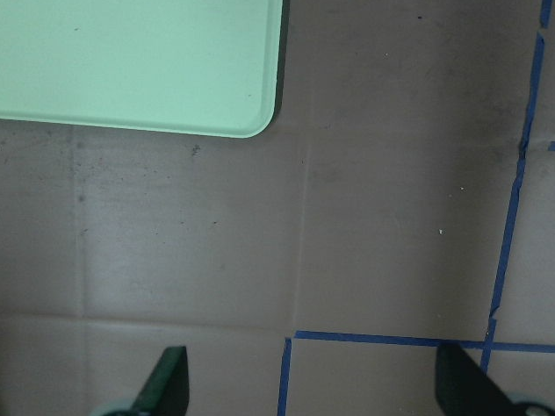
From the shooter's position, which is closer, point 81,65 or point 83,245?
point 81,65

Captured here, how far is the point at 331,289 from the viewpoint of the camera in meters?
0.47

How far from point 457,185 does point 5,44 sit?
1.638ft

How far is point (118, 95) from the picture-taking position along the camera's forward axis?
16.78 inches

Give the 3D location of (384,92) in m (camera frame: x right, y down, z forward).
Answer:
(0.112, -0.121, 0.424)

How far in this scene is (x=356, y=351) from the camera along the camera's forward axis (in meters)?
0.48

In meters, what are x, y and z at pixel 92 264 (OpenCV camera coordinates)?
(-0.211, 0.065, 0.466)

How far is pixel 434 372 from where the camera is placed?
1.605ft

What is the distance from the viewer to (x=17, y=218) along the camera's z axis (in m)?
0.46

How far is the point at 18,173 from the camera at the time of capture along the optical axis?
1.464 ft

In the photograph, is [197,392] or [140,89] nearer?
[140,89]

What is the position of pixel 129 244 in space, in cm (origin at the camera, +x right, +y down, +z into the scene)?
(-16.7, 4.1, 46.1)

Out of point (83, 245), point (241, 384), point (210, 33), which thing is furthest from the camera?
point (241, 384)

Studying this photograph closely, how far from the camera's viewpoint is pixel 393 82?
42.2 centimetres

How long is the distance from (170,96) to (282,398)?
0.38 meters

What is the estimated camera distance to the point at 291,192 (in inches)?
17.58

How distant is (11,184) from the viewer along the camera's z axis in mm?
449

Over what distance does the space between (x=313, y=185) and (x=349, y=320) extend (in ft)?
0.55

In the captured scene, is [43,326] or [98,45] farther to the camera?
[43,326]

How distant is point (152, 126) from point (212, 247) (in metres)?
0.15

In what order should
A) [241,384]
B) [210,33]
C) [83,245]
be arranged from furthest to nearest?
1. [241,384]
2. [83,245]
3. [210,33]

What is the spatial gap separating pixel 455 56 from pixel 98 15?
0.37 m

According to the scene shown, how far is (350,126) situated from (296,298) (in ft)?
0.67
